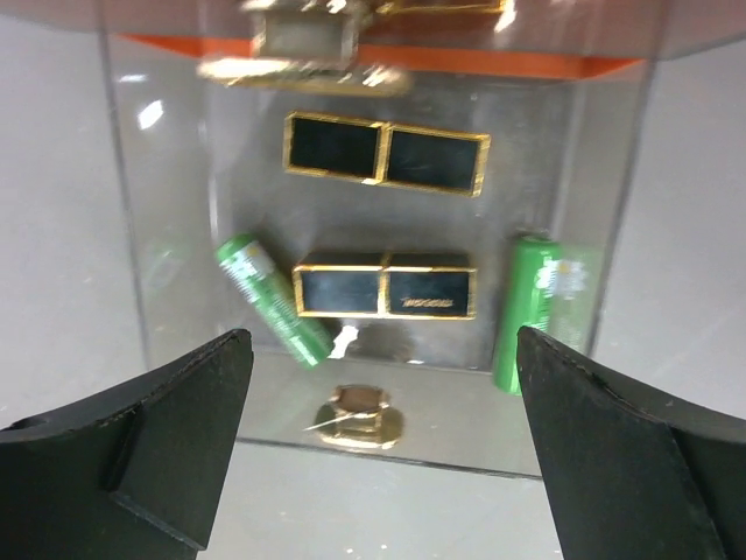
how far r the fingers from the palette at (385,288)
A rough figure will do. 4 cm from the fingertips.
Could you work out how far sideways the hand has to go to line up with the gold knob at (358,419)? A rough figure will do. Roughly 1 cm left for the gold knob at (358,419).
